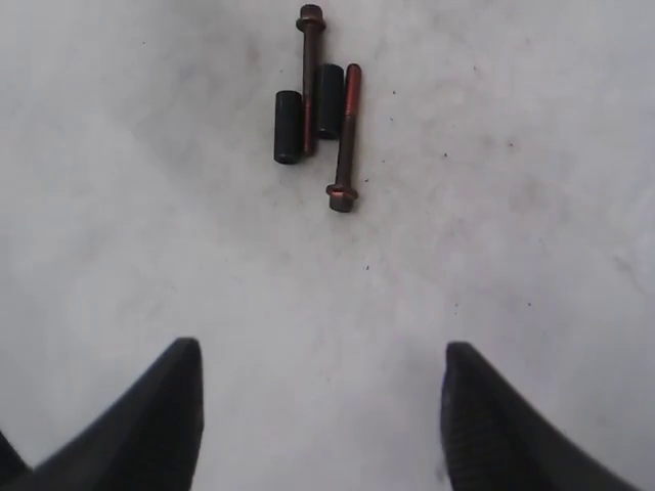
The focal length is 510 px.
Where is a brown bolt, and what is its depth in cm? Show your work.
Position in the image: (342, 193)
Endpoints: (341, 212), (346, 73)
Size in pixels = sqrt((346 - 341)^2 + (212 - 73)^2) = 139 px
True size ≈ 7.4 cm
Depth = focal length * true size / size in pixels = 510 * 7.4 / 139 = 27.2 cm
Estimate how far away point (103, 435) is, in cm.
8.5
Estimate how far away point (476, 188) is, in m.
0.252
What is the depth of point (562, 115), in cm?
24.4
